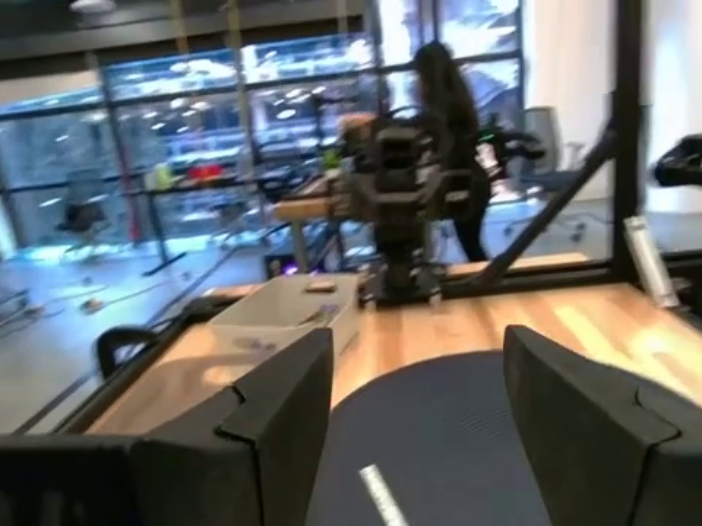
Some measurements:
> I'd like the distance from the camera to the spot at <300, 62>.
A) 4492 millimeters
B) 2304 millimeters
A
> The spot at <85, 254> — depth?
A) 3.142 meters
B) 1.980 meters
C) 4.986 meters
C
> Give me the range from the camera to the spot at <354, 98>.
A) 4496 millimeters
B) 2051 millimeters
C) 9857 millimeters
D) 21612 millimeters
A
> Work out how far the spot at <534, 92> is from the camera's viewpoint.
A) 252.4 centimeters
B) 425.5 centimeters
B
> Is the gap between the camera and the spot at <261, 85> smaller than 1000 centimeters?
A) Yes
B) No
A
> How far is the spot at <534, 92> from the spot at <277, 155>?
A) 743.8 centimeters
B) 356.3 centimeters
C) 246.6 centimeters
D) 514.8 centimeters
C
